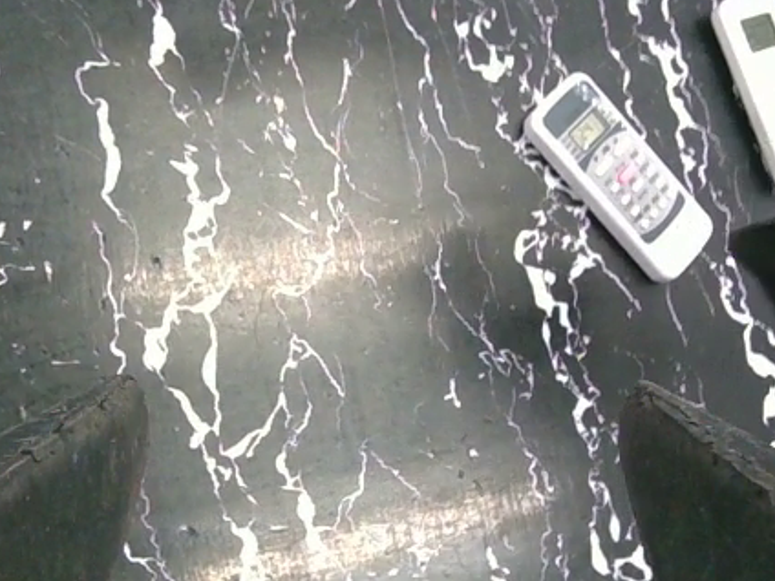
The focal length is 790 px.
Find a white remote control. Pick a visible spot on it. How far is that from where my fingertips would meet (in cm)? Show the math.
Where the fingertips would meet: at (380, 394), depth ≈ 14.9 cm
White remote control: at (598, 150), depth ≈ 47.1 cm
Ahead = object depth − fingertip depth = 47.1 − 14.9 = 32.2 cm
Right of the fingertips ≈ 12.5 cm
Down from the fingertips ≈ -10.7 cm
Straight-line distance = √(ahead² + right² + down²) = √(32.2² + 12.5² + (-10.7)²) = 36.2 cm
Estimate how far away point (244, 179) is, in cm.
41.7
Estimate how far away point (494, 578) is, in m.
0.431
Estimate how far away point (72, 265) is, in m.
0.384
